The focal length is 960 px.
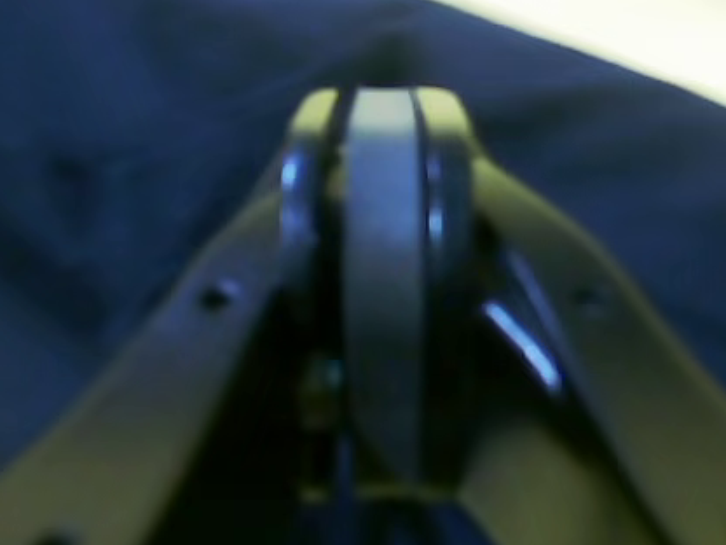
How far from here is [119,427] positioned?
0.237 ft

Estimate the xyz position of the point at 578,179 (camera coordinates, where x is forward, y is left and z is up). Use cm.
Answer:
(25.9, -5.9, 2.6)

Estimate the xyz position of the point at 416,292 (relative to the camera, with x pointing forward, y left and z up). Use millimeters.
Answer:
(97, -5, -2)

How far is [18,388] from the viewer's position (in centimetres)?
29.4

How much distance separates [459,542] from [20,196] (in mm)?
170

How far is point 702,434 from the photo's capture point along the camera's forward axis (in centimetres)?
7.0

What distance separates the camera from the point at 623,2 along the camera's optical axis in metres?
0.27

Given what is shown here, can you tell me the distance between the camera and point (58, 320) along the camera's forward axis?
294 mm

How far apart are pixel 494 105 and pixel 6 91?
0.520ft

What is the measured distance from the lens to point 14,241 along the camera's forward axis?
301mm

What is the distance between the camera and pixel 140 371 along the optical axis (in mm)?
79

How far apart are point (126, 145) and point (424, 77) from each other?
95 millimetres

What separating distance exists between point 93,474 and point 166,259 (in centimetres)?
22.2

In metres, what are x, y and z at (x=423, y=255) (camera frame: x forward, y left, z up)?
(0.097, -0.006, 0.002)

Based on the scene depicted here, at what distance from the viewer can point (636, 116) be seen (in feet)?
0.84

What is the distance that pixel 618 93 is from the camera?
26.0 cm
